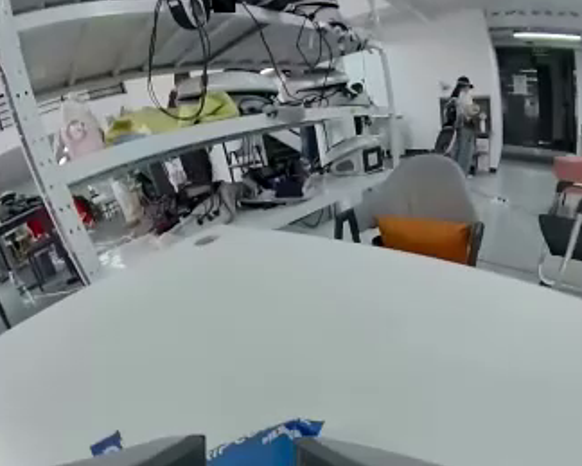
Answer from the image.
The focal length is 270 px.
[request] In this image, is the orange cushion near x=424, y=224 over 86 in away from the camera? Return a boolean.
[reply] false
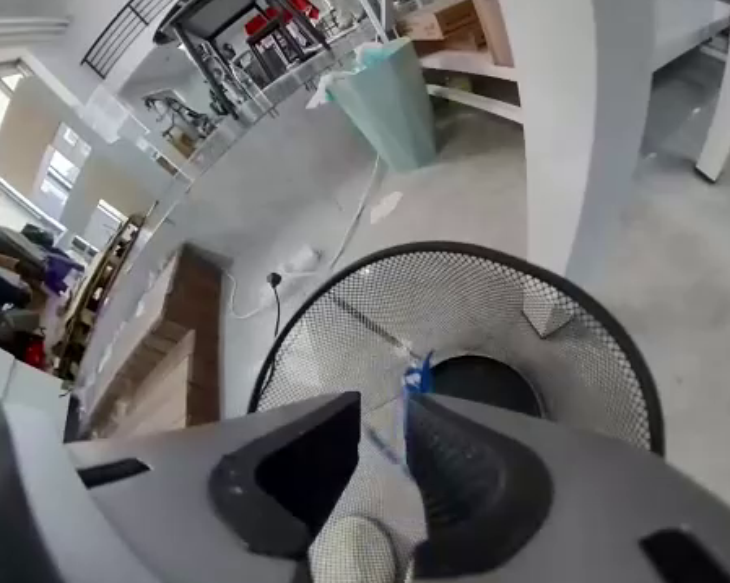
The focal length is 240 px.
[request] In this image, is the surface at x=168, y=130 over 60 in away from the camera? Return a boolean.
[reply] true
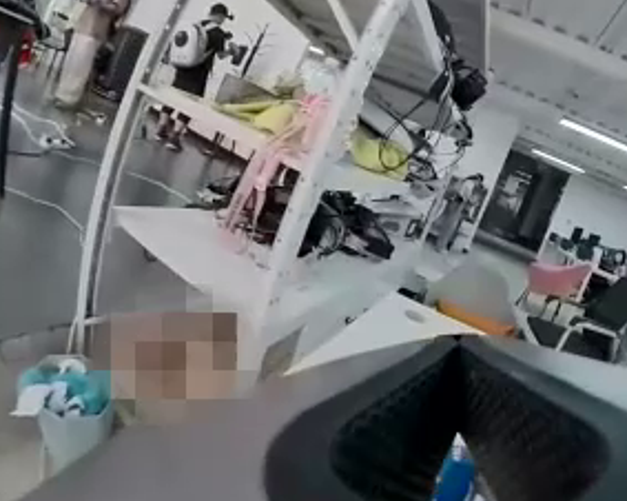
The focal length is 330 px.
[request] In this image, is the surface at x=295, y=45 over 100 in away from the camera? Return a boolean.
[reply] true
